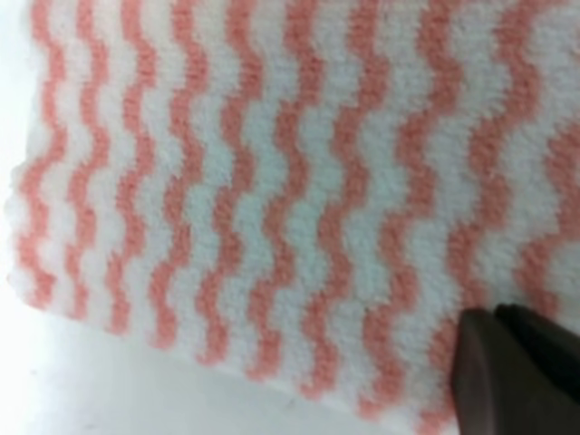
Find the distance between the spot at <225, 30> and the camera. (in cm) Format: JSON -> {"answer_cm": 14}
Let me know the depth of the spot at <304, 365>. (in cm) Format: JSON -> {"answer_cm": 14}
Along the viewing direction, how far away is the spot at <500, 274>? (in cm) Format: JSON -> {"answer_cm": 13}
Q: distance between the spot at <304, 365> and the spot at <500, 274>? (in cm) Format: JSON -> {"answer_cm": 5}
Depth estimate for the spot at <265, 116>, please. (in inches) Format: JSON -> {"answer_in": 6}
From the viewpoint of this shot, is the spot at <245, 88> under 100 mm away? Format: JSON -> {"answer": false}
